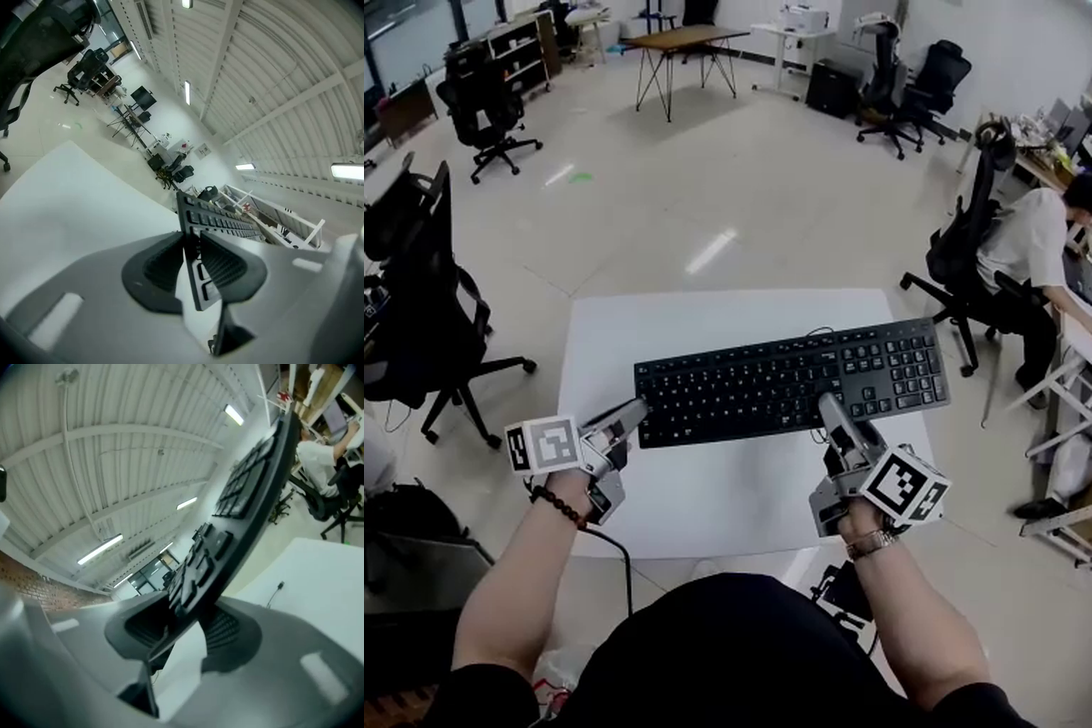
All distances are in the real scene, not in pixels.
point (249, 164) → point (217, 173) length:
1.63 m
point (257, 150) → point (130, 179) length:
3.32 m
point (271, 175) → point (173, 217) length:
3.41 m
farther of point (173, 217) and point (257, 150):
Point (257, 150)
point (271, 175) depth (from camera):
2.64 m
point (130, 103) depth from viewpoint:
3.84 m
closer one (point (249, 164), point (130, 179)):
Point (130, 179)
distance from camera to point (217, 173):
4.31 m
